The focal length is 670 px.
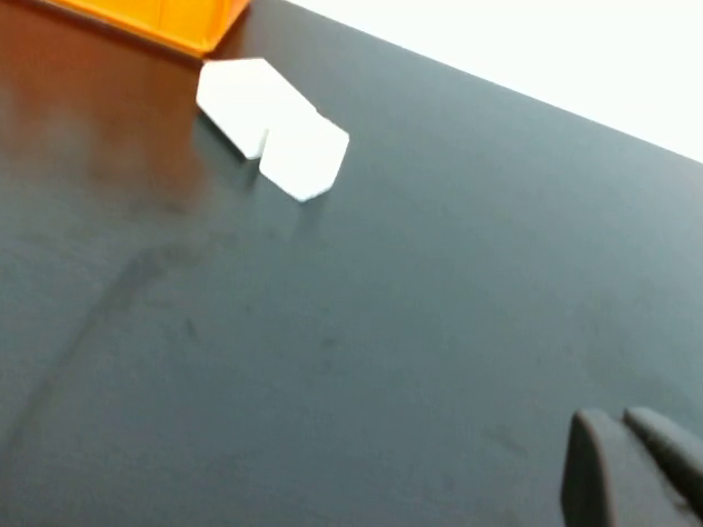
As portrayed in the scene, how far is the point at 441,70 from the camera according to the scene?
55.4 centimetres

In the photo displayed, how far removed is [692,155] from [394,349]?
1.404 feet

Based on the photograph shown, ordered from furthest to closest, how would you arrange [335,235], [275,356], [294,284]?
1. [335,235]
2. [294,284]
3. [275,356]

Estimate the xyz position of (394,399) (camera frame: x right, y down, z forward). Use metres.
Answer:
(0.018, 0.058, 0.288)

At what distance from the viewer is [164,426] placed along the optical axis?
9.63 inches

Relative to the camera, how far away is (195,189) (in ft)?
1.14

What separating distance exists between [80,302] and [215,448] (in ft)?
0.27

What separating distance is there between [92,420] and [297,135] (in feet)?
0.60

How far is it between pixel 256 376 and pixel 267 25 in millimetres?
328

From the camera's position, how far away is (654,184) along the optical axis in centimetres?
52.8

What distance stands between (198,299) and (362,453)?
9.7 centimetres

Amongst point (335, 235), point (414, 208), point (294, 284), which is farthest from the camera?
point (414, 208)

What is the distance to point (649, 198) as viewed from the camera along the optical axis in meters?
0.51

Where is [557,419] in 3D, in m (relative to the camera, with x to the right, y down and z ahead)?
(0.095, 0.072, 0.310)

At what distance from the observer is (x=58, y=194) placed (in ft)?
1.03

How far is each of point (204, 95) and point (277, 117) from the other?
0.05 m

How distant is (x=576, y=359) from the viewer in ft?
1.13

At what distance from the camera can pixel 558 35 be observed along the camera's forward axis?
55.9 centimetres

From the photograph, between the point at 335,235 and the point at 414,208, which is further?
the point at 414,208

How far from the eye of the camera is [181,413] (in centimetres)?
25.1

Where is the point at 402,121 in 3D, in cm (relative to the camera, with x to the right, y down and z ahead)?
(3.5, -9.9, 47.1)

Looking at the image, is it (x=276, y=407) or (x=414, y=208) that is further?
(x=414, y=208)

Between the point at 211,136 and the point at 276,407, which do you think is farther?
the point at 211,136
